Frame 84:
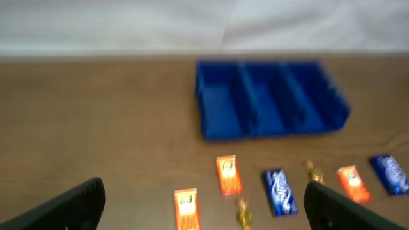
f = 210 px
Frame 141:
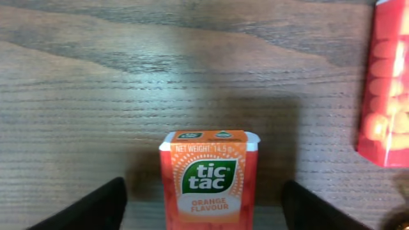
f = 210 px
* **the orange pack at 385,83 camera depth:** 0.078 m.
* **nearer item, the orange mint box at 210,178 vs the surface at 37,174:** The orange mint box at 210,178.
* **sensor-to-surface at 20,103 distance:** 0.094 m.
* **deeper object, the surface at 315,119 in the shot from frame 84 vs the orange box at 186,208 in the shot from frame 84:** The surface at 315,119 in the shot from frame 84.
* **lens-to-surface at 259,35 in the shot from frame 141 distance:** 0.083 m.
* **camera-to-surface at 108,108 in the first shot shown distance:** 0.435 m.
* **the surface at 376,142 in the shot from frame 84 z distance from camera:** 0.473 m.
